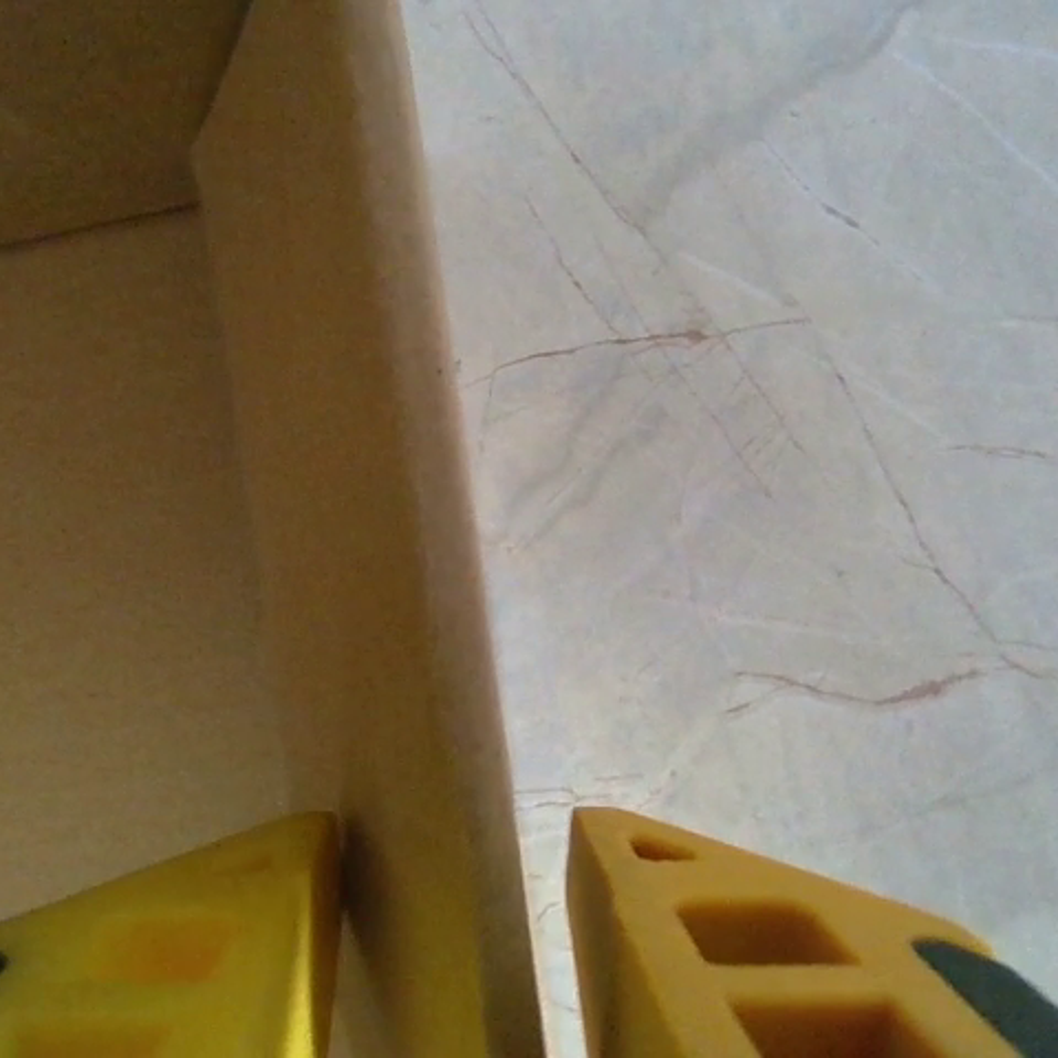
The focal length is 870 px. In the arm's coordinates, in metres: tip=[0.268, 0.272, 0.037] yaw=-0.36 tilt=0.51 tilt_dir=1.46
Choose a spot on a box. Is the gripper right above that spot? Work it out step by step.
Box: pixel (113, 560)
Spot straight below the gripper: (453, 858)
Gap right in the picture ≈ -0.048 m
Gap up in the picture ≈ 0.032 m
Picture right, in the arm's axes = (cos(yaw), sin(yaw)) = (cos(-0.36), sin(-0.36)) = (0.936, -0.352)
Picture up, in the arm's axes = (-sin(yaw), cos(yaw)) = (0.352, 0.936)
Move = gap right × picture right + gap up × picture up = -0.048 × (0.936, -0.352) + 0.032 × (0.352, 0.936) = (-0.034, 0.047) m
Target = tip + move = (0.268, 0.272) + (-0.034, 0.047) = (0.234, 0.319) m
Distance to move = √((-0.034)² + 0.047²) = 0.058 m
Lined up (within 0.02 m)? 0.058 ≥ 0.02, so no
